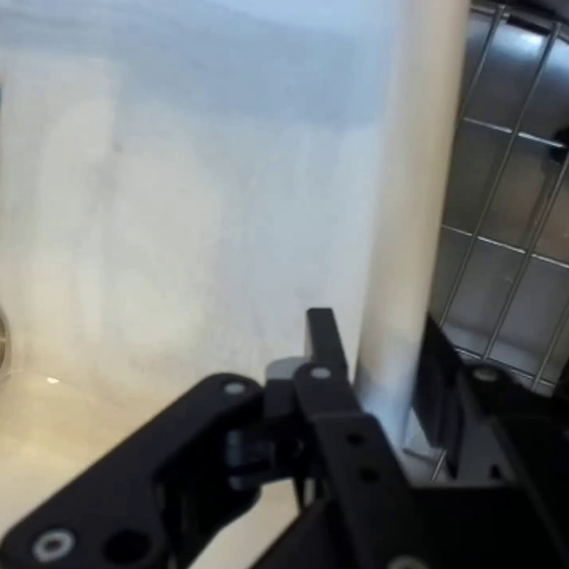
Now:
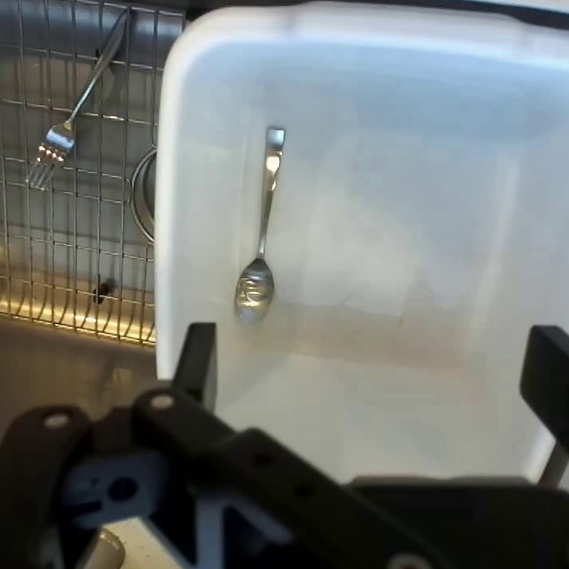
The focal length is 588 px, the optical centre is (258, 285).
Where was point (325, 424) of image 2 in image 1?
out of view
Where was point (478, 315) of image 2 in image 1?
hidden
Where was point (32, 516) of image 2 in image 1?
on the gripper
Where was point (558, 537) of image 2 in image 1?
on the gripper
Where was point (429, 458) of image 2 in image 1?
out of view
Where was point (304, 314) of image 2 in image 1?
hidden
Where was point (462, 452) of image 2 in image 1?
out of view
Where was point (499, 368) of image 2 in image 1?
out of view
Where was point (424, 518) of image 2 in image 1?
on the gripper
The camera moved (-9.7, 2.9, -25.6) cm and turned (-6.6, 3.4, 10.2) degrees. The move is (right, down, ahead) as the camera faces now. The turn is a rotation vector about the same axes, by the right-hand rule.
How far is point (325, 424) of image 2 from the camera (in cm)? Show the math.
Match in image 1: out of view, so can't triangulate
Estimated depth ≈ 54.7 cm
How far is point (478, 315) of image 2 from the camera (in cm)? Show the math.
Match in image 1: hidden, so can't triangulate
Estimated depth ≈ 57.5 cm
